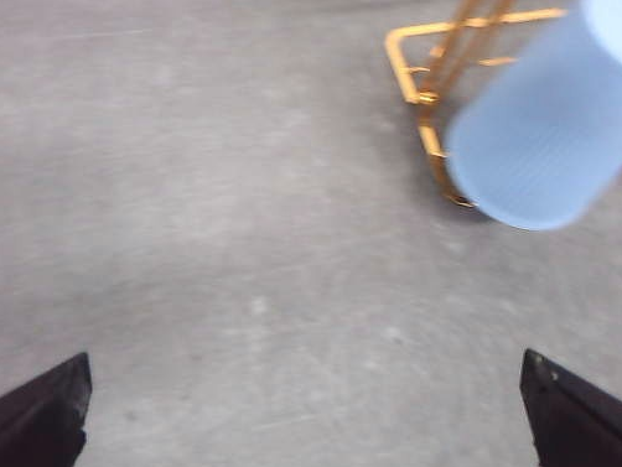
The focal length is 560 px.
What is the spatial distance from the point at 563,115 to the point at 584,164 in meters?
0.029

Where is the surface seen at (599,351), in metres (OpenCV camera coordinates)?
(0.168, 0.069, 0.331)

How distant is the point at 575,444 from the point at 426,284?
236 mm

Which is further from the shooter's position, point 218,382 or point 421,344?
point 421,344

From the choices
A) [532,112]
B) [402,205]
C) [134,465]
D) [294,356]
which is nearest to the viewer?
[532,112]

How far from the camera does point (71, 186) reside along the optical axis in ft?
1.043

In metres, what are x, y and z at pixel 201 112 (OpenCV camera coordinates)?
(-0.068, -0.075, 0.347)

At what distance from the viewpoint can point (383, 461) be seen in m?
0.292

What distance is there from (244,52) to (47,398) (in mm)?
304

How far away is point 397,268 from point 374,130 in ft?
0.303

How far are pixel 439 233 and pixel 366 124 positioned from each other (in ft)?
0.277

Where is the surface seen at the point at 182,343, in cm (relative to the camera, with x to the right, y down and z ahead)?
(-6.8, 5.8, 29.8)

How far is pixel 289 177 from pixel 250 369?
0.116 metres

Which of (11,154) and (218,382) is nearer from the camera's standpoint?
(218,382)

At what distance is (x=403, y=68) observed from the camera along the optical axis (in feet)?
1.246

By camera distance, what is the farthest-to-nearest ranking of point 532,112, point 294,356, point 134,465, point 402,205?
point 402,205 > point 294,356 > point 134,465 > point 532,112

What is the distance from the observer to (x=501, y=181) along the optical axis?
0.284 metres

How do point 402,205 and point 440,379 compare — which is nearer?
point 440,379

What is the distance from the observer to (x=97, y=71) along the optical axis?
34.6 cm

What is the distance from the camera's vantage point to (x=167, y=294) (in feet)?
1.002

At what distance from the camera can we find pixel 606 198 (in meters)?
0.368

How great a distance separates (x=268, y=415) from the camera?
0.292m

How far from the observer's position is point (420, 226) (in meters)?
0.342
